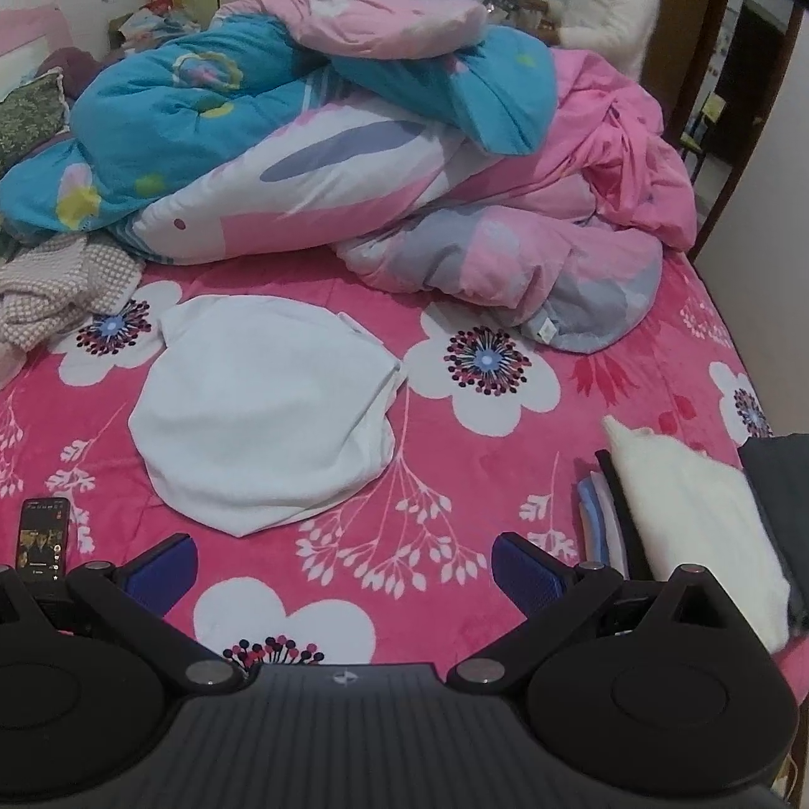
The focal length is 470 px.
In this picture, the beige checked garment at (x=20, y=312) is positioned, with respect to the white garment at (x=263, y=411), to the left.
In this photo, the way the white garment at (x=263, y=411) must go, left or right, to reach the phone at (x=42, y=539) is left.
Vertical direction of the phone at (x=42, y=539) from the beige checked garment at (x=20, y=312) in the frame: down
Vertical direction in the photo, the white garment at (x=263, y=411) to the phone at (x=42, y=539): down.
